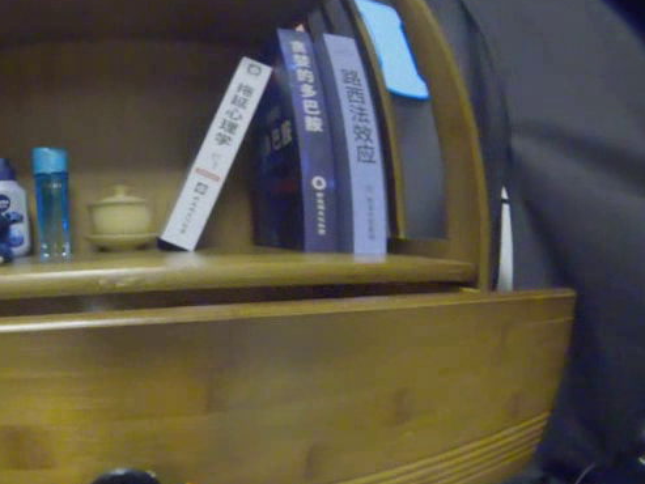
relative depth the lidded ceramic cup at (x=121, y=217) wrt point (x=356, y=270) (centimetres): 15
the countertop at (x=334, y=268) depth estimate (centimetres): 26
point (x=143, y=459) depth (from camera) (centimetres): 11
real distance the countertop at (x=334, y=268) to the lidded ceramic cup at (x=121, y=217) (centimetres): 28
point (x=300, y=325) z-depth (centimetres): 14
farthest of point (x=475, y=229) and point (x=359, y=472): point (x=475, y=229)
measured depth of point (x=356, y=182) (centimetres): 39
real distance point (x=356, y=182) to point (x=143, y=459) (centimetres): 32
